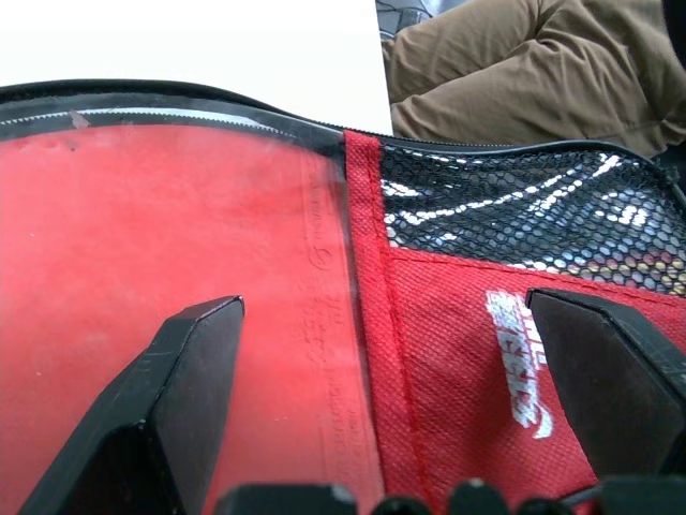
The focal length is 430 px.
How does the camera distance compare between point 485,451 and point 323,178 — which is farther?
point 323,178

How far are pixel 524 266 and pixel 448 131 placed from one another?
542 mm

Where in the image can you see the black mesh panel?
[524,220]

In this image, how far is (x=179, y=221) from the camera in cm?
12.4

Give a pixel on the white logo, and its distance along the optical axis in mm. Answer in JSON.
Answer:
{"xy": [520, 365], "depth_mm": 107}

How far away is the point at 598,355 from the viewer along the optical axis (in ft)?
0.253

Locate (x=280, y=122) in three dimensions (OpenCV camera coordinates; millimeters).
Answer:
(-22, -46, 142)

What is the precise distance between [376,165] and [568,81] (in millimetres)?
542

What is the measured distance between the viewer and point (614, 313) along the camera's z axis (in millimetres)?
77

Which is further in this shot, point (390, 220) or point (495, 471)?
point (390, 220)

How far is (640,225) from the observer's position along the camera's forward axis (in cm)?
13.8

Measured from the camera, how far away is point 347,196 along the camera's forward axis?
0.432ft

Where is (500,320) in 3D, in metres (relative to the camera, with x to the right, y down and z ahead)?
(0.041, 0.016, 0.113)

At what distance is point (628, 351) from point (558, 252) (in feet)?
0.220

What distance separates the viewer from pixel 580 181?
0.469 feet

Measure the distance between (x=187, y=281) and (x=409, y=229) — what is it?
0.065 meters

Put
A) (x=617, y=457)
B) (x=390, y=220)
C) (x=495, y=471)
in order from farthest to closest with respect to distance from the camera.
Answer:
(x=390, y=220) > (x=495, y=471) > (x=617, y=457)

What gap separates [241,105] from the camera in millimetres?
143

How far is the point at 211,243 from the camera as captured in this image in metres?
0.122
